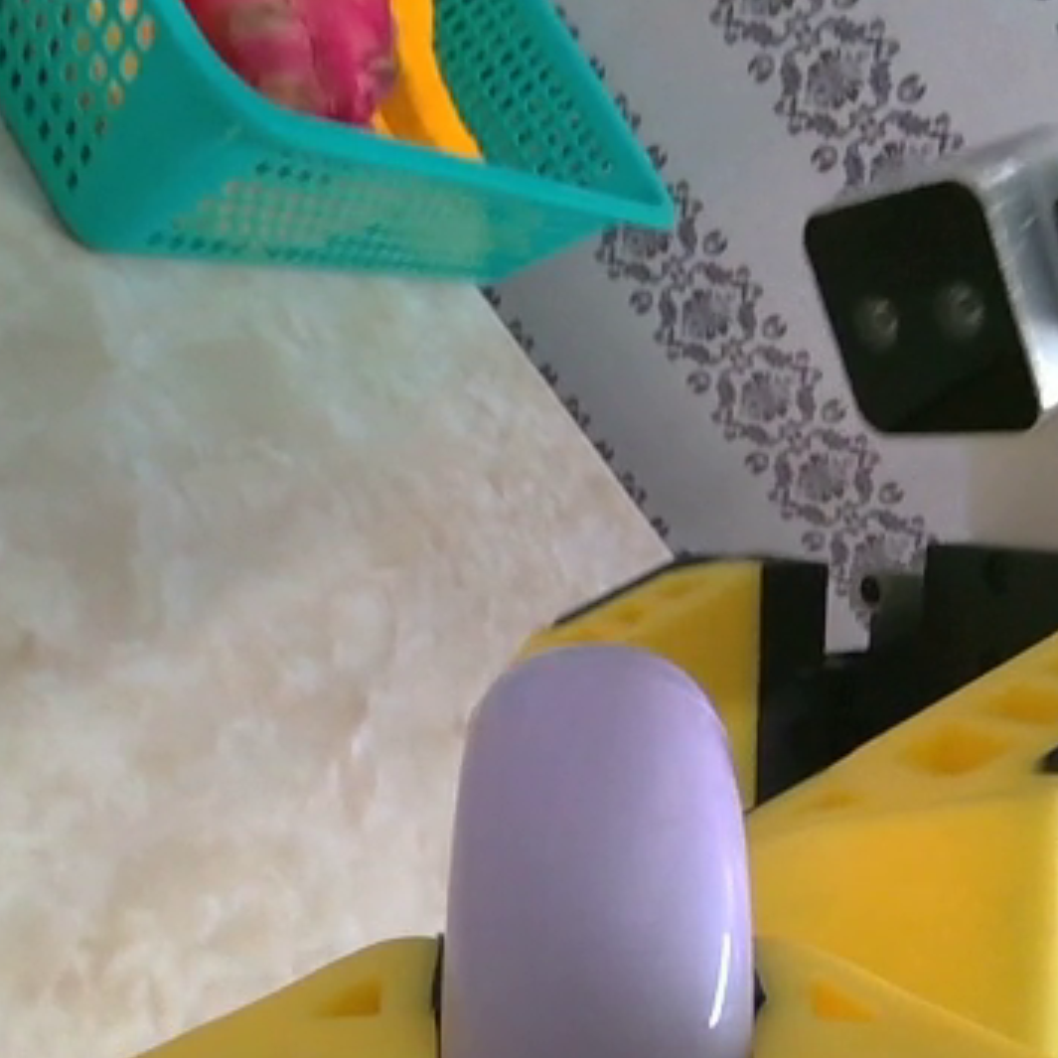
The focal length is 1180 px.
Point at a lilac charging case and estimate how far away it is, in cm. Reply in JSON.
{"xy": [600, 964], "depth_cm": 7.0}
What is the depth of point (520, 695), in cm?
8.1
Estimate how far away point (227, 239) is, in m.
0.44
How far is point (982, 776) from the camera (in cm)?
12.2
